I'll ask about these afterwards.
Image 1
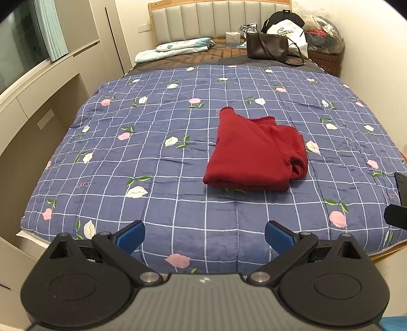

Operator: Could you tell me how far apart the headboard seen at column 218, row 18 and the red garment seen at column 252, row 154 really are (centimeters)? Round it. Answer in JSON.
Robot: {"value_cm": 181}
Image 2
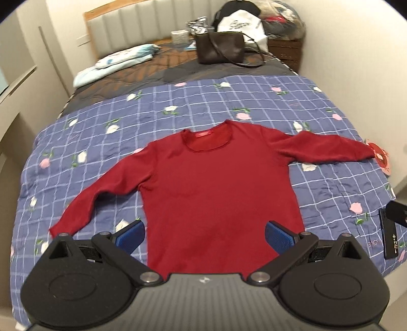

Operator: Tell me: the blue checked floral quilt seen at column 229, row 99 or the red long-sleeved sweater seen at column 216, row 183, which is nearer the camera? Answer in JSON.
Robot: {"value": "red long-sleeved sweater"}
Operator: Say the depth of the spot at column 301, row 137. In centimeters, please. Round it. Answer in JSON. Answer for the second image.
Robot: {"value_cm": 55}
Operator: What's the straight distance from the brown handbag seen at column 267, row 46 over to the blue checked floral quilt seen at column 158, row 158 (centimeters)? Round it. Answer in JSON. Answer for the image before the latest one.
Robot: {"value_cm": 112}
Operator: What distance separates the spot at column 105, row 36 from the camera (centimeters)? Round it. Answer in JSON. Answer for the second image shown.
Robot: {"value_cm": 118}
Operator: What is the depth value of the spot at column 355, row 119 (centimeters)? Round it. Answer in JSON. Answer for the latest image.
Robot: {"value_cm": 119}
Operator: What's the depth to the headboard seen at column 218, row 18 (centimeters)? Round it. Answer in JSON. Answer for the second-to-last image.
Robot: {"value_cm": 139}
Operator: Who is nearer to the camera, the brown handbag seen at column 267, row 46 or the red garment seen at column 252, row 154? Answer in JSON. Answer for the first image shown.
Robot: {"value": "red garment"}
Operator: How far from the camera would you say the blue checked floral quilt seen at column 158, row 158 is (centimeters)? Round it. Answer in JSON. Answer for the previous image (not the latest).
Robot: {"value_cm": 53}
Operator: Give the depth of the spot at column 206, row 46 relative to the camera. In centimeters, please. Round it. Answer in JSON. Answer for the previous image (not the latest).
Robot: {"value_cm": 130}
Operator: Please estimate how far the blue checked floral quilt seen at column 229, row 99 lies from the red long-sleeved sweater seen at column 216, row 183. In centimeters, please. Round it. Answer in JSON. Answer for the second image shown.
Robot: {"value_cm": 39}
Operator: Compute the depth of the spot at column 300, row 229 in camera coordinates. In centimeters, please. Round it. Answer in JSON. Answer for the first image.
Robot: {"value_cm": 35}
